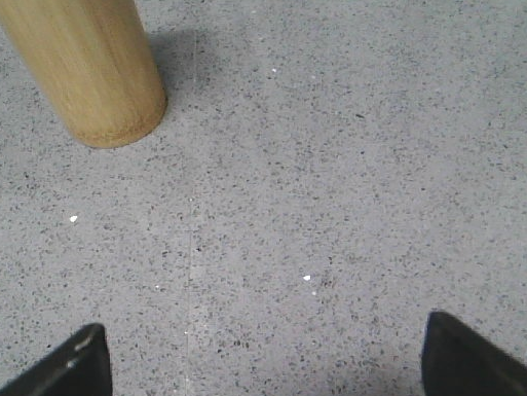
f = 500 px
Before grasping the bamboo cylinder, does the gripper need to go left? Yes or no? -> yes
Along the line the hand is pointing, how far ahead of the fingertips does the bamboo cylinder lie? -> about 7.9 inches
